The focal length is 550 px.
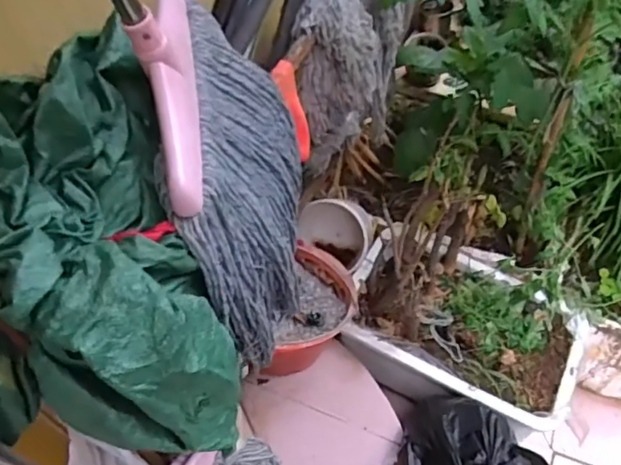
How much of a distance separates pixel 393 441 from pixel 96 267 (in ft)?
2.523

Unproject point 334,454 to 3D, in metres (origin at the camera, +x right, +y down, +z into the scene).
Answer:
(0.053, 0.475, 1.096)

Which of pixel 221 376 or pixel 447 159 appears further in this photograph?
pixel 447 159

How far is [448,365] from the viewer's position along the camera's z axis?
1133mm

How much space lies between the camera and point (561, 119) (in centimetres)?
112.1

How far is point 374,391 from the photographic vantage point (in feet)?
3.733

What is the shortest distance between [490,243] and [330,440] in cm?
68.4

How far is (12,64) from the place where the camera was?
0.630 meters

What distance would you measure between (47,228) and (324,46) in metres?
0.618

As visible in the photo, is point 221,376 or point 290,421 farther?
point 290,421

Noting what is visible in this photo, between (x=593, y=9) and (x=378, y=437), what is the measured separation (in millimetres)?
867

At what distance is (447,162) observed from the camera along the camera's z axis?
1.153 metres

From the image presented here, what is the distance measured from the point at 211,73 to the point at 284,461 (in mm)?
777

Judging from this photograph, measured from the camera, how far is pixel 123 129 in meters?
0.649

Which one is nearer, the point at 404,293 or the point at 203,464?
the point at 203,464

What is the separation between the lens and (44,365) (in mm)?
525

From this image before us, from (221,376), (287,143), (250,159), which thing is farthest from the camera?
(287,143)

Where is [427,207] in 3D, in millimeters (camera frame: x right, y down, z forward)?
(249, -44, 1147)

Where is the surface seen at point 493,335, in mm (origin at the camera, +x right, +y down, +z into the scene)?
(432, 244, 1220)

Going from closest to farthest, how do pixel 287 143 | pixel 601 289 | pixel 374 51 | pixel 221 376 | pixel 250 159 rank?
pixel 221 376, pixel 250 159, pixel 287 143, pixel 374 51, pixel 601 289

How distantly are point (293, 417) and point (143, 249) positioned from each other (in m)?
0.720

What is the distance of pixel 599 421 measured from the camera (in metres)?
1.330

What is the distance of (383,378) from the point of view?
45.78 inches
